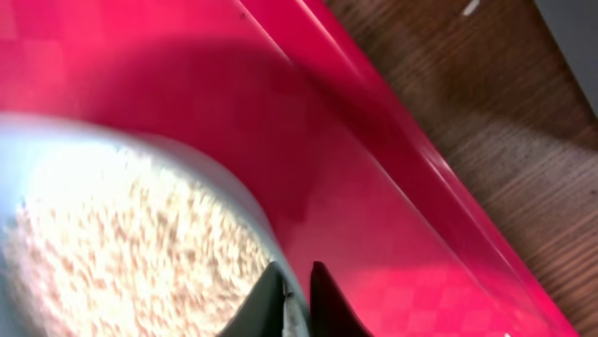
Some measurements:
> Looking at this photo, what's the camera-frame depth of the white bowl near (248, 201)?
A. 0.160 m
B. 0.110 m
B.
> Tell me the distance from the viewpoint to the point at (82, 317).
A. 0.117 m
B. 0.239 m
A.
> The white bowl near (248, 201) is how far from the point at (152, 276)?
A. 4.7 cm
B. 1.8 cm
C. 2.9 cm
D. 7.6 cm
A.
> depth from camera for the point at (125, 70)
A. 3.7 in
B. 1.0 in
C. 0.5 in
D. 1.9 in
A.
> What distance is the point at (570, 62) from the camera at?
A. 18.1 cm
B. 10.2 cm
B.
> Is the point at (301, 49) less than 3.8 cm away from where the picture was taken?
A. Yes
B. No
B.
